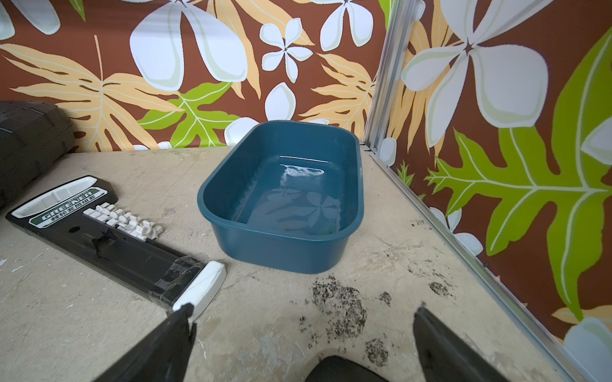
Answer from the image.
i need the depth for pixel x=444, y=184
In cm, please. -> Roughly 38.1cm.
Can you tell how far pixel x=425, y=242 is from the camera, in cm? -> 28.3cm.
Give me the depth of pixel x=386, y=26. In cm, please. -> 44.1cm or so.
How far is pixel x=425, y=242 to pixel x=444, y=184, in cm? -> They're about 14.4cm apart.
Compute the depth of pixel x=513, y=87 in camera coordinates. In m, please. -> The camera is 0.272m from pixel x=513, y=87.
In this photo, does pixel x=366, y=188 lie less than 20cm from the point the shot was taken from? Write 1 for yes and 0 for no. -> 0
